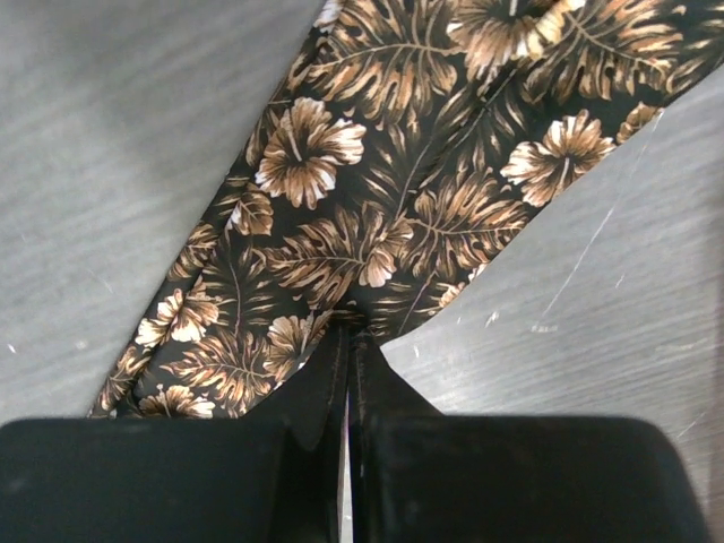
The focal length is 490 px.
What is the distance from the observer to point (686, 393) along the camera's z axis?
6.91 inches

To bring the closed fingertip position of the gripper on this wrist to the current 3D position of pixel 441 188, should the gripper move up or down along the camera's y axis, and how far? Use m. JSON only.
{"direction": "up", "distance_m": 0.040}

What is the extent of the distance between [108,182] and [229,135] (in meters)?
0.033

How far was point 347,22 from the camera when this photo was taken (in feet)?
0.332

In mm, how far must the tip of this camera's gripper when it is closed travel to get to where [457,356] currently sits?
38

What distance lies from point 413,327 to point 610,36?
87 mm

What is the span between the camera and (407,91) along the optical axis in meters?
0.108

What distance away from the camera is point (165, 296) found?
13.8cm

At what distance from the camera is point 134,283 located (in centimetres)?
13.6

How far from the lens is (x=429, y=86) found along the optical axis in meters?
0.108

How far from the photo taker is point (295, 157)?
0.380ft

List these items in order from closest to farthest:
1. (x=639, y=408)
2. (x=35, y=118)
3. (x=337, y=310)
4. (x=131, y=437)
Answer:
1. (x=131, y=437)
2. (x=35, y=118)
3. (x=337, y=310)
4. (x=639, y=408)

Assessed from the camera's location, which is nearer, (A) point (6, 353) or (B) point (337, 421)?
(B) point (337, 421)

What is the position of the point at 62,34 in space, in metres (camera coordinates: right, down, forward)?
(-0.062, -0.049, 0.100)

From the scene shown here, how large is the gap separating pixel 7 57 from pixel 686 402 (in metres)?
0.228

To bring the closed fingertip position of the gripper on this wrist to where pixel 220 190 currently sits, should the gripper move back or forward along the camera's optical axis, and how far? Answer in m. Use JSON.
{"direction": "back", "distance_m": 0.028}

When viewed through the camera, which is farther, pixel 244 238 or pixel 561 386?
pixel 561 386

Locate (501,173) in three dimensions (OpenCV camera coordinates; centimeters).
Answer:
(3.3, -2.3, 11.8)

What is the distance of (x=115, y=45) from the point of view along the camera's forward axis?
0.333 feet

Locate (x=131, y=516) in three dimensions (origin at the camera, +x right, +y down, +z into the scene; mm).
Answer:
(-14, 15, 30)

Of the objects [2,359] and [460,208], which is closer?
[460,208]

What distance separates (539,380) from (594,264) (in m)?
0.048

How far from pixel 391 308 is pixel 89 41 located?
95mm

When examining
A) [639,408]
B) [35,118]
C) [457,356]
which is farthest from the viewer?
[639,408]

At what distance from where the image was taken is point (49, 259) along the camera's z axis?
0.427ft

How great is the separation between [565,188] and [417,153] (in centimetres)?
3.9

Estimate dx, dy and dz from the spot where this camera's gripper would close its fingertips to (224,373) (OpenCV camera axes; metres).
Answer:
(-0.038, 0.012, 0.003)
